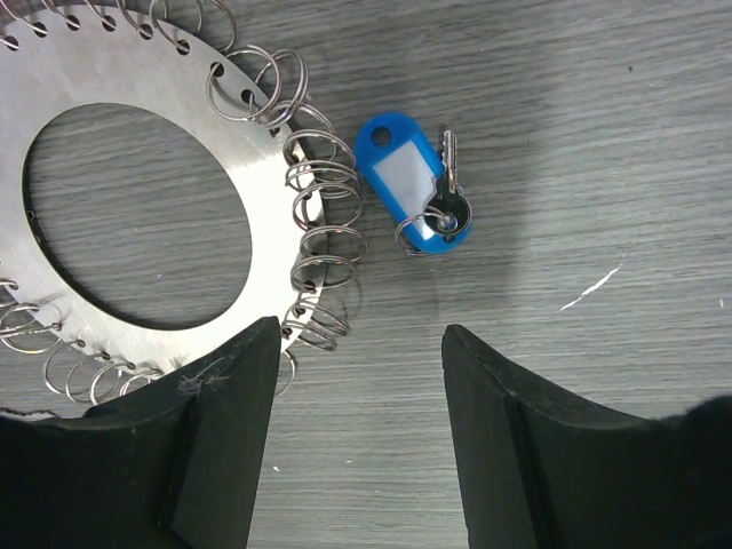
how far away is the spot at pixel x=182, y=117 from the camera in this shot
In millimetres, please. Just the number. 143
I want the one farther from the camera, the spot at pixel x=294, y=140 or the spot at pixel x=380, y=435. spot at pixel x=380, y=435
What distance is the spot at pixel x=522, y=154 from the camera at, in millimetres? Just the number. 134
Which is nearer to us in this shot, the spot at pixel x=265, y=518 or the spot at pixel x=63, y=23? spot at pixel x=63, y=23
